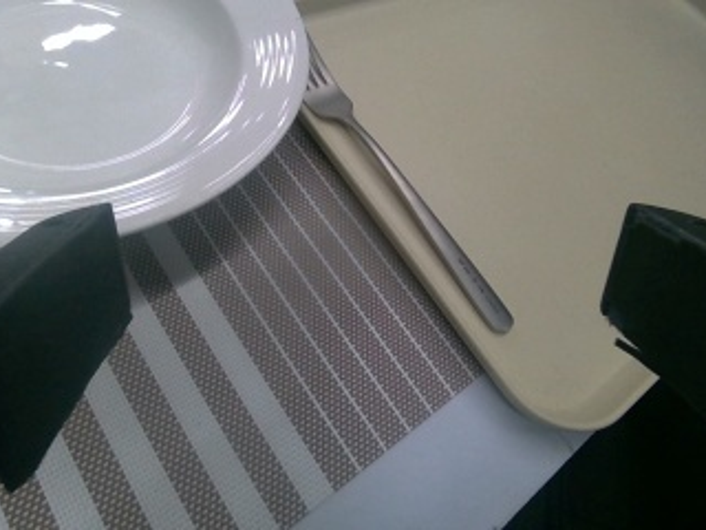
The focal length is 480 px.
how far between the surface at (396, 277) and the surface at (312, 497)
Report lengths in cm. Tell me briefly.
About 9.9 centimetres, straight-line.
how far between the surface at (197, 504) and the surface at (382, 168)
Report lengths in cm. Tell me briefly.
About 16.6 centimetres, straight-line.
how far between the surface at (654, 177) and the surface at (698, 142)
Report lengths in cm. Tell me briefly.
About 6.0 centimetres, straight-line.
